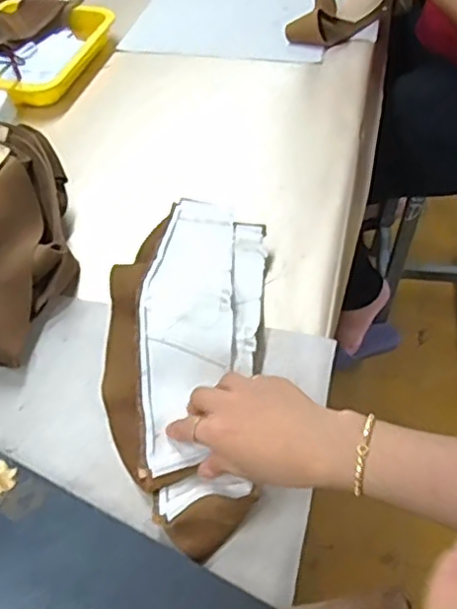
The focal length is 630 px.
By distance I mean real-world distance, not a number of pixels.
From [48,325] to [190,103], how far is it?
434mm

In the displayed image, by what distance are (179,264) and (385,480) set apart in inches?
12.05

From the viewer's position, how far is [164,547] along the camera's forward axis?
0.473 meters

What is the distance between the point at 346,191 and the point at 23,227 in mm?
353

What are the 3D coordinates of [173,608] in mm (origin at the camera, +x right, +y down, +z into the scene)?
(-37, 207, 444)

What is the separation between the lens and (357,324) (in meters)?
1.297

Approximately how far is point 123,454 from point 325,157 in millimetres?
432

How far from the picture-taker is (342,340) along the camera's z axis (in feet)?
4.293

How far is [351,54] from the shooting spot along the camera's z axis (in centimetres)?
91.0

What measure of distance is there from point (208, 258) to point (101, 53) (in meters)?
0.516

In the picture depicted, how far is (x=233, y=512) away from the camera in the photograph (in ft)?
1.570

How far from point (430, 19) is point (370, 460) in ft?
2.875

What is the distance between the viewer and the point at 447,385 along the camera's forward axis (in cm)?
146.7

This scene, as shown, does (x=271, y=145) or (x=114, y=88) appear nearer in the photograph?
(x=271, y=145)

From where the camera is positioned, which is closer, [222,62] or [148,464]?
[148,464]

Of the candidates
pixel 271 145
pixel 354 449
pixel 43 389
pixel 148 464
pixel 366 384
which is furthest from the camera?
pixel 366 384

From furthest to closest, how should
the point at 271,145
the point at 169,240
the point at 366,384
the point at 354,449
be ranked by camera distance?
the point at 366,384
the point at 271,145
the point at 169,240
the point at 354,449

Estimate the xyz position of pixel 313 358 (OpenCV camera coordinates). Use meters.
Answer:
(0.078, 0.049, 0.578)

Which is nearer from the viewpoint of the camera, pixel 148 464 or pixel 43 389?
pixel 148 464

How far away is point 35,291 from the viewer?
24.09 inches

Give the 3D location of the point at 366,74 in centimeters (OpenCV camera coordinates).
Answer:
(19.7, -32.9, 87.5)

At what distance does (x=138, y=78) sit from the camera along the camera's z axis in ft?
3.092

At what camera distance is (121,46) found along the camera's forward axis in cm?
99.6
